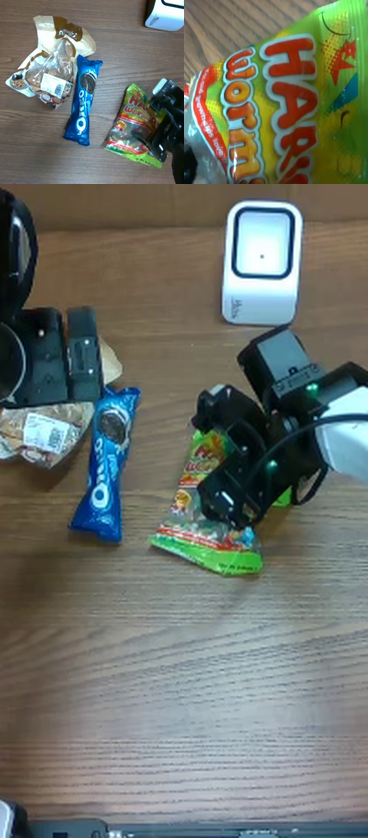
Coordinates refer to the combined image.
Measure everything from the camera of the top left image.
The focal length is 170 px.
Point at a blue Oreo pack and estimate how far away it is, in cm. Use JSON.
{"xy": [83, 101], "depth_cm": 36.3}
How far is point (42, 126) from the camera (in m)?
0.393
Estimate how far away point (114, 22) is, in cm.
42.2
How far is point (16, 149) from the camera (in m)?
0.385
